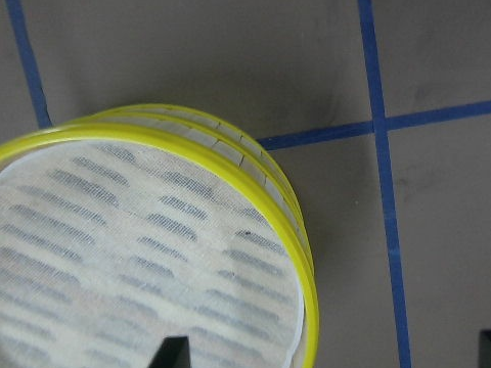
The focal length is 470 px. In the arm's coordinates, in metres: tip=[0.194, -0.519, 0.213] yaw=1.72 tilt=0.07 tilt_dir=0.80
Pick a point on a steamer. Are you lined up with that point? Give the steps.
Steamer: pixel (141, 273)
Spot straight below the gripper: (310, 247)
Gap right in the picture ~ -0.100 m
Gap up in the picture ~ -0.019 m
Picture right, in the arm's axes = (cos(yaw), sin(yaw)) = (cos(1.72), sin(1.72)) = (-0.149, 0.989)
Picture up, in the arm's axes = (-sin(yaw), cos(yaw)) = (-0.989, -0.149)
Move = gap right * picture right + gap up * picture up = -0.100 * (-0.149, 0.989) + (-0.019) * (-0.989, -0.149) = (0.034, -0.096) m
Goal = tip + move = (0.194, -0.519) + (0.034, -0.096) = (0.228, -0.615) m
Distance to move = sqrt(0.034**2 + (-0.096)**2) = 0.102 m
Lined up (within 0.02 m)? 0.102 >= 0.02, so no
